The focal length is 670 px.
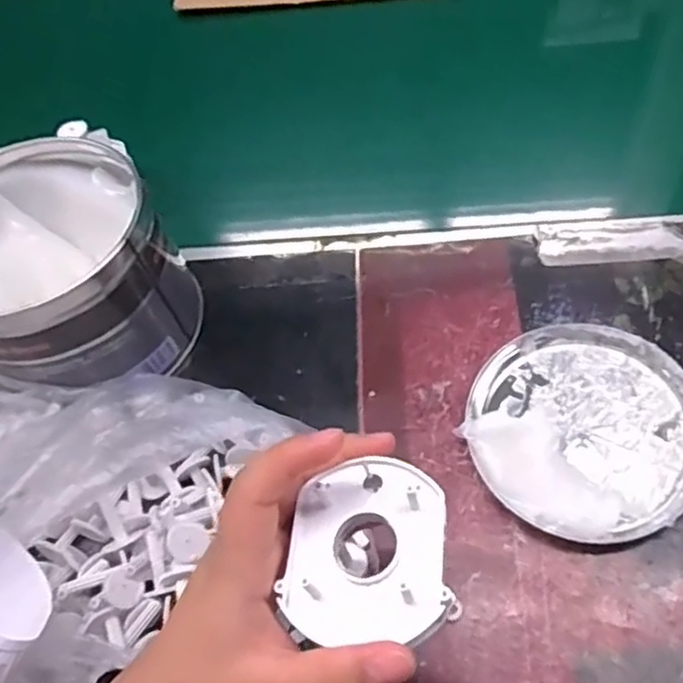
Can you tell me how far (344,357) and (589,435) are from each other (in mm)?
154

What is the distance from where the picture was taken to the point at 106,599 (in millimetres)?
330

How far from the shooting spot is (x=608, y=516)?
0.327 m

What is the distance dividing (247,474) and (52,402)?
0.202 m

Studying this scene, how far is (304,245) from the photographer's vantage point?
1.543 feet

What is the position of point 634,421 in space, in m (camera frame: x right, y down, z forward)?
(0.166, 0.045, 0.362)

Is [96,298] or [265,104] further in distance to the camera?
[265,104]

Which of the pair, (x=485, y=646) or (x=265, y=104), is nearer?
(x=485, y=646)

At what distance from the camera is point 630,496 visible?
0.338 meters

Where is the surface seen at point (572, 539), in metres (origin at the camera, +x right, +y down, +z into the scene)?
(0.117, 0.100, 0.326)

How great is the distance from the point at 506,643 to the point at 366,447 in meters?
0.132

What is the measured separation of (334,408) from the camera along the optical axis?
0.403 metres

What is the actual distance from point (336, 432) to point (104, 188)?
0.260 metres

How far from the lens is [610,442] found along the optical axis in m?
0.359

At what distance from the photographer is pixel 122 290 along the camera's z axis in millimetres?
370

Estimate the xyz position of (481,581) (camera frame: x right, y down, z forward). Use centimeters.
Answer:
(7.1, 12.1, 32.8)

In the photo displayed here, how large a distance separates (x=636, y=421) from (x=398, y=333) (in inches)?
5.94

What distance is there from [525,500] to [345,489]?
0.120 metres

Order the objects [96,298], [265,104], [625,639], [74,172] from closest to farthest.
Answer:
[625,639]
[96,298]
[74,172]
[265,104]

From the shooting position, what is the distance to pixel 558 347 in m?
0.395

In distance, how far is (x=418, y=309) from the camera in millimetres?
431

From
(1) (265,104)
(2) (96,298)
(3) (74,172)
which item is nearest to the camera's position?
(2) (96,298)
